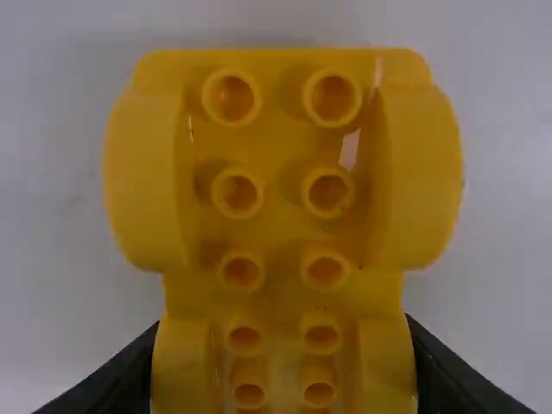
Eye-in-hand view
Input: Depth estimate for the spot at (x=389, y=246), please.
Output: 6.1 cm
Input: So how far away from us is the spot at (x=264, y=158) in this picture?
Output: 6.5 cm
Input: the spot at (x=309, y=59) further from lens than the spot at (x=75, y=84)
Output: no
